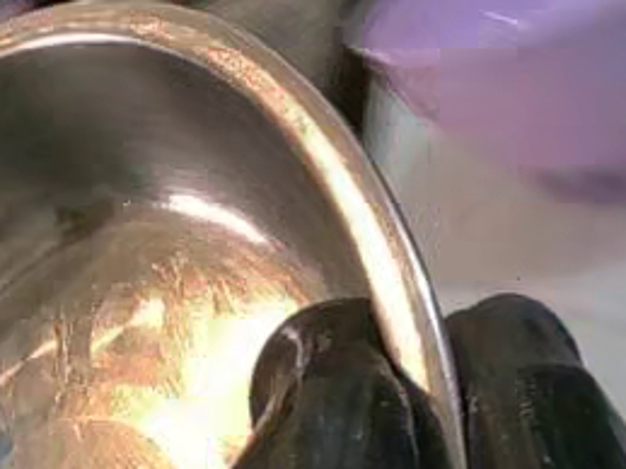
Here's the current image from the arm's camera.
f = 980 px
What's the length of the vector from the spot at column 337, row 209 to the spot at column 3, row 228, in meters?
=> They're about 0.096 meters apart.
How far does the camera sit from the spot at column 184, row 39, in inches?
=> About 4.7 inches from the camera.
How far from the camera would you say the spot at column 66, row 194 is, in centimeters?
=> Close to 16.5 centimeters.
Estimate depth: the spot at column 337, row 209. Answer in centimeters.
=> I'd say 9.4 centimeters.
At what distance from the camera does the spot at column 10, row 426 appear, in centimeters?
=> Roughly 16.8 centimeters from the viewpoint.
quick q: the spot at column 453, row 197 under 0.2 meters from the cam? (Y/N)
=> N
